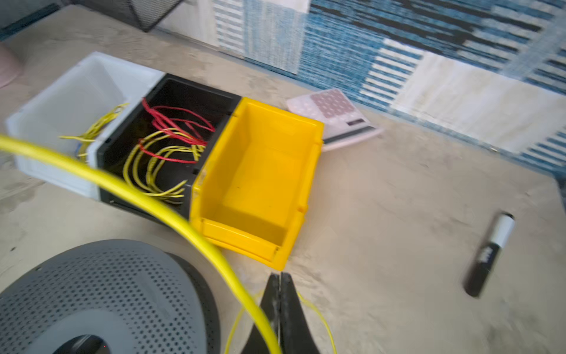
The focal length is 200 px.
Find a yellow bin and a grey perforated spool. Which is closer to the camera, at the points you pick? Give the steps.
Yellow bin: at (254, 180), depth ≈ 30.8 cm
Grey perforated spool: at (113, 290), depth ≈ 17.8 cm
Depths: 17.8 < 30.8
Answer: grey perforated spool
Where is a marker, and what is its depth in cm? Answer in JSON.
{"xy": [474, 283], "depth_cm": 26.2}
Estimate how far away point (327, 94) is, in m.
0.391
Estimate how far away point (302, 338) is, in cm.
6.0
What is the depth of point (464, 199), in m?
0.328
